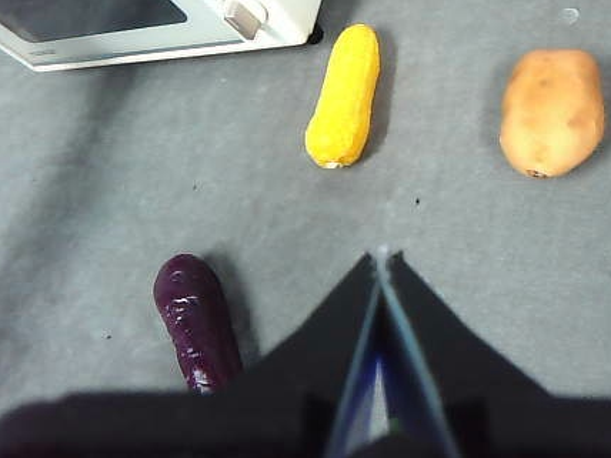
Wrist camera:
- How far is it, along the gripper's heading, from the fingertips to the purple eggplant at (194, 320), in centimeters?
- 26.0 centimeters
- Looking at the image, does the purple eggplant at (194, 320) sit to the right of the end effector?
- no
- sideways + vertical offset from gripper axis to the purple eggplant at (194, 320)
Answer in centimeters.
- left: 13.3 centimeters / down: 20.6 centimeters
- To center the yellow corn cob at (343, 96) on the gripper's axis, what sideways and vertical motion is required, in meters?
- left: 0.033 meters / down: 0.072 meters
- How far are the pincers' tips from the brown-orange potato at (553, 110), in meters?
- 0.281 meters
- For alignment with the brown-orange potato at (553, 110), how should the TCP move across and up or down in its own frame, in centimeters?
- right: 10.2 centimeters / down: 5.1 centimeters
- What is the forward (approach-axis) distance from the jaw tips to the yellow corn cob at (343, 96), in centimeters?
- 35.6 centimeters
